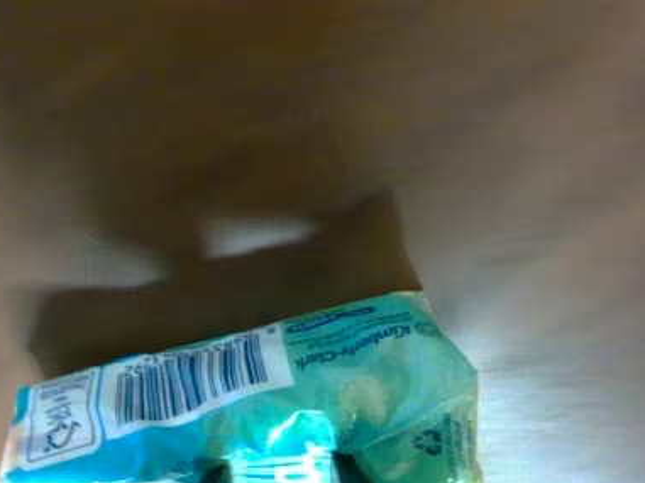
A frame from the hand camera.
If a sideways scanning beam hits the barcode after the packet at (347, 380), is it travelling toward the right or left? left
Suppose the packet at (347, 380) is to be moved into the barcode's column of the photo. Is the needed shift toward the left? yes
